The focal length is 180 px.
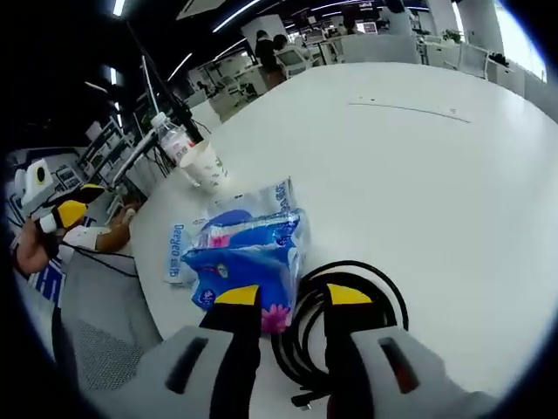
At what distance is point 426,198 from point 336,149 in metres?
0.155

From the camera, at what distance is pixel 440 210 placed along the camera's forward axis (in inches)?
5.77

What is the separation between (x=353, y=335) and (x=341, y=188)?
17.9 centimetres

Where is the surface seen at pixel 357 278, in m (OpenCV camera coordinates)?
(0.057, 0.060, 0.134)

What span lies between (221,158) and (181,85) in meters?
5.447

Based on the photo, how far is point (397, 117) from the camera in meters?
0.274

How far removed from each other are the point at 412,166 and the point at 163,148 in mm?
411

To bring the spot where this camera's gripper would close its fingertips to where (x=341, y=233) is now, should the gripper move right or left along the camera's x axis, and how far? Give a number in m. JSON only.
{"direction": "right", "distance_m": 0.044}

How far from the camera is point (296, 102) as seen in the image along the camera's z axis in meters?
0.481

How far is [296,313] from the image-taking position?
0.134 metres

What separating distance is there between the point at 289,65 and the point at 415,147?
2.955m

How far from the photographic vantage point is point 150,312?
0.193 meters

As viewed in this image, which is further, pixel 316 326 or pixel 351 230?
pixel 351 230

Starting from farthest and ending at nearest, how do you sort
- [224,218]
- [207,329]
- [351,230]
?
[224,218], [351,230], [207,329]

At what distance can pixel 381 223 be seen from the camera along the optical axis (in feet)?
0.555

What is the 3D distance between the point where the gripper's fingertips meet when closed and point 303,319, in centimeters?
4.5

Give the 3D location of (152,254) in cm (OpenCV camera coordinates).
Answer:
(-26.1, 9.6, 27.6)

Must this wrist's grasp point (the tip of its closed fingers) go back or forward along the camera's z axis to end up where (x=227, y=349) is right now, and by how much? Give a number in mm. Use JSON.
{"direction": "back", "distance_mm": 82}

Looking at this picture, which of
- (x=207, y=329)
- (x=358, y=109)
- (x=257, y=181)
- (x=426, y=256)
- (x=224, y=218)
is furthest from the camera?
(x=358, y=109)

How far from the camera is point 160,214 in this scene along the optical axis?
35.8cm

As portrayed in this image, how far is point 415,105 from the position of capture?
0.929 feet

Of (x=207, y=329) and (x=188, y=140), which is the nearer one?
(x=207, y=329)

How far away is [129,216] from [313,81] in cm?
132.9

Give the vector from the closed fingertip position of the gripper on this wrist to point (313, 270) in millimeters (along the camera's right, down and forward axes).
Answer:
(11, 1, 25)

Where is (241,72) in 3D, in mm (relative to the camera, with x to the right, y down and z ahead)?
(-1078, -3137, 3468)

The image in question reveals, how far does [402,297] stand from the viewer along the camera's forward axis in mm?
107

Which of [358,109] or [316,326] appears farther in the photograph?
[358,109]
